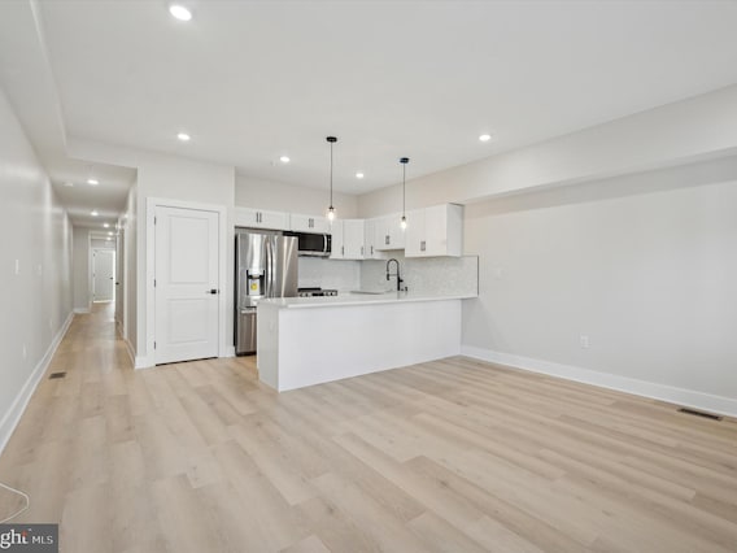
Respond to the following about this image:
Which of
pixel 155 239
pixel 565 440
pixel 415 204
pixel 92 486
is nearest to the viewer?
pixel 92 486

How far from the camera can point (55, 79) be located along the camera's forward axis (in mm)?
3039

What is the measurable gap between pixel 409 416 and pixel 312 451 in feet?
3.03

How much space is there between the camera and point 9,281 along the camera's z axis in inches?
117

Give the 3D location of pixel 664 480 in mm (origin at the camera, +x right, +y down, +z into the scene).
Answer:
(1717, 1182, 2106)

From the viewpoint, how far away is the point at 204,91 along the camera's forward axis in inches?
126

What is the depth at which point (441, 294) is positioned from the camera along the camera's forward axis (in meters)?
5.45

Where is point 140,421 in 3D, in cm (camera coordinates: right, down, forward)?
(-178, 113, 303)

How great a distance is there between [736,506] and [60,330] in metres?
8.96

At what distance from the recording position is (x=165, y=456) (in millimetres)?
2449

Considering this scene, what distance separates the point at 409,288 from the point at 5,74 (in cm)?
510

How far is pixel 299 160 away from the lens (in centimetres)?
506

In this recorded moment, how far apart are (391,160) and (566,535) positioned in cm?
435

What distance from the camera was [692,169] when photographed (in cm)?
334

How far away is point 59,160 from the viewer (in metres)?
4.55

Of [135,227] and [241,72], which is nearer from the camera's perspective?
[241,72]

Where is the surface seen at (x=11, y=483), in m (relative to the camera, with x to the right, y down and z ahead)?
(-1.95, 1.13, 2.14)

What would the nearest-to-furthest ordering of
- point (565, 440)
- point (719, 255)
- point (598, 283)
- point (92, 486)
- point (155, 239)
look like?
point (92, 486), point (565, 440), point (719, 255), point (598, 283), point (155, 239)

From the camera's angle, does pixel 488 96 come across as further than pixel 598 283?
No

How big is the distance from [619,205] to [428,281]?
2.85m

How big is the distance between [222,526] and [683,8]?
3.67 metres

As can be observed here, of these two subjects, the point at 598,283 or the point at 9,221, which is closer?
the point at 9,221

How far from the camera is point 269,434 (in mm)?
2758
